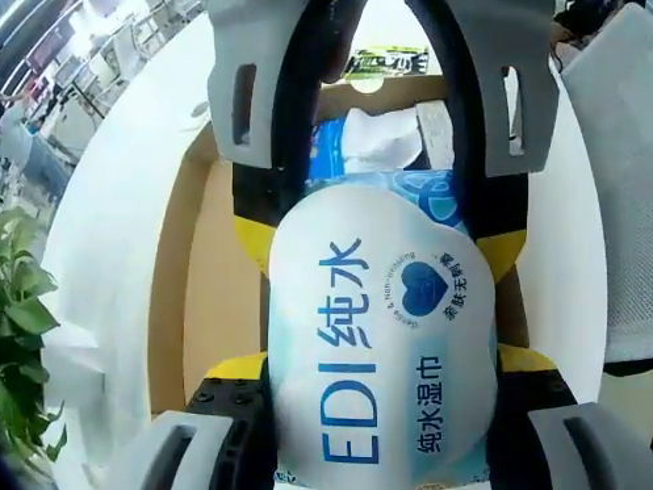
Input: distance camera pixel (x=340, y=112)
Output: 23.9 centimeters
Input: How much distance separates the camera from pixel (x=492, y=266)?
Output: 9.1 centimeters
Input: the depth at pixel (x=422, y=436)?
Output: 6.5 centimeters
Input: Estimate depth: pixel (x=430, y=388).
Output: 7.0 centimeters
Input: please estimate depth for pixel (x=502, y=290)
Output: 13.8 centimeters
Input: Tell me: pixel (x=197, y=271) or pixel (x=158, y=205), which is nearer the camera?
Output: pixel (x=197, y=271)
